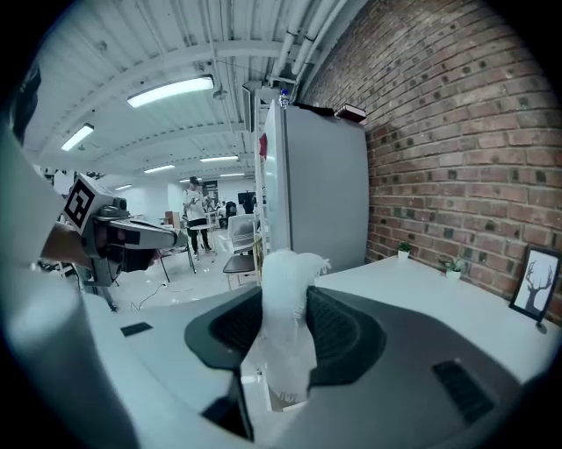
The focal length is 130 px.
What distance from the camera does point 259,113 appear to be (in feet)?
3.283

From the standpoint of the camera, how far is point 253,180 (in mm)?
4054

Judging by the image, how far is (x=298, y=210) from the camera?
59.7 cm

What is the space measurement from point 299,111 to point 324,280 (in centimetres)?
75.7

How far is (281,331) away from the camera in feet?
0.308

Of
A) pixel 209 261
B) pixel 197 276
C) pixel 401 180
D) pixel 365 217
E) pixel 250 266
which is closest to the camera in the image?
pixel 401 180

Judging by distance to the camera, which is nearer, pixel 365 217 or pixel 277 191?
pixel 277 191

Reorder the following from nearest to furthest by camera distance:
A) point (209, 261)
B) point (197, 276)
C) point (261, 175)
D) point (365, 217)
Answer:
1. point (365, 217)
2. point (261, 175)
3. point (197, 276)
4. point (209, 261)

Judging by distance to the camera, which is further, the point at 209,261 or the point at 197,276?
the point at 209,261

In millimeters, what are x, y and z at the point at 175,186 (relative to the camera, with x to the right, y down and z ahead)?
(-3846, -1376, 3814)

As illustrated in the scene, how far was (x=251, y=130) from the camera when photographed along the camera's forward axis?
240.2 centimetres

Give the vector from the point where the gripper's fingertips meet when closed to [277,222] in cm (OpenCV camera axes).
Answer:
(-2.5, -6.8, 50.6)

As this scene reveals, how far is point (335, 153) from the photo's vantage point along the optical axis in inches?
23.62

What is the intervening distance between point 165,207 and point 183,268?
11.341 ft

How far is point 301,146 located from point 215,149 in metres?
4.242

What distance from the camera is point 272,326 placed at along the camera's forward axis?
95 millimetres

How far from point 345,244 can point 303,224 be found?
0.287 meters

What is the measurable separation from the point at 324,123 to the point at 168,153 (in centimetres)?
499.0

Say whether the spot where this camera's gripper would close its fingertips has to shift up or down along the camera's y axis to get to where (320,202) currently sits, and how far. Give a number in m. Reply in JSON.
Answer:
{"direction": "up", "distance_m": 0.165}

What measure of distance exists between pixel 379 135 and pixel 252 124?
8.128 ft

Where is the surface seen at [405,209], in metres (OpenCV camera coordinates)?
(0.603, -0.082, 0.534)

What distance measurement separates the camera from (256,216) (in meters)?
1.806

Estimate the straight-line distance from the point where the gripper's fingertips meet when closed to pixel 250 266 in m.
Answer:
1.279

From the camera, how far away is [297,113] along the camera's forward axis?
52.0cm

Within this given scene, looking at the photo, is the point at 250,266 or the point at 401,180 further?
the point at 250,266

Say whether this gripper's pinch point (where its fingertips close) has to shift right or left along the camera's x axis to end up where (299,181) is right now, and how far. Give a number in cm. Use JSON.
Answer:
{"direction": "right", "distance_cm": 7.4}

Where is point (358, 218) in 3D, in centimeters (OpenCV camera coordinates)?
(41.7, -3.8, 69.9)
